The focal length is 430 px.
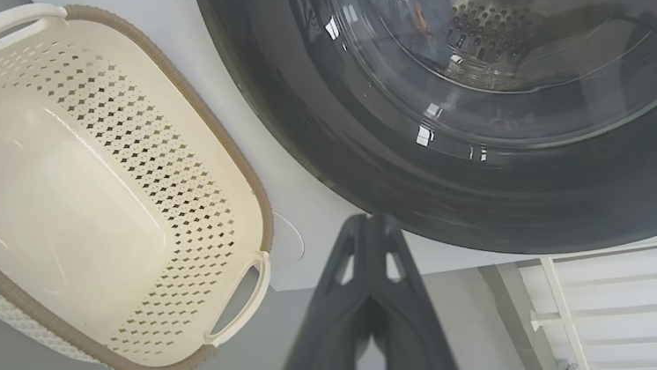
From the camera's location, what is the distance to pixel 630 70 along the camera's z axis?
0.303 meters

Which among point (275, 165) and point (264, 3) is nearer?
point (264, 3)

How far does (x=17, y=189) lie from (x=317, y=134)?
0.879ft

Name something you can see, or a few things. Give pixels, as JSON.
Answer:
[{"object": "washing machine door", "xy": [523, 62]}]

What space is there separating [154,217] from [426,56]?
34.1 cm

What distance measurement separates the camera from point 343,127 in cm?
39.8

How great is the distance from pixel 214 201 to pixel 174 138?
0.078 m

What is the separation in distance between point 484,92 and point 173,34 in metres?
0.298

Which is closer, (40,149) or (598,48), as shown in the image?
(598,48)

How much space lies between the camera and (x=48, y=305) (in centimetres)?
40.4

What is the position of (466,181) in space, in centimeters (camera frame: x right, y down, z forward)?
(12.5, -0.3, 38.0)

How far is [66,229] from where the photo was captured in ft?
1.438

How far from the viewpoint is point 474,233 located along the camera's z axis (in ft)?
1.254

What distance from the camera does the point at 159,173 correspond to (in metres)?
0.495

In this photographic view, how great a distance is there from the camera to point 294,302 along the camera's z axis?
66.2 cm

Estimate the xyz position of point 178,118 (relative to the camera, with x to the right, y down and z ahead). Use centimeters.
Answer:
(-15.2, -6.9, 46.1)

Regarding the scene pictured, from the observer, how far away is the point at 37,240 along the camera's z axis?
0.415m
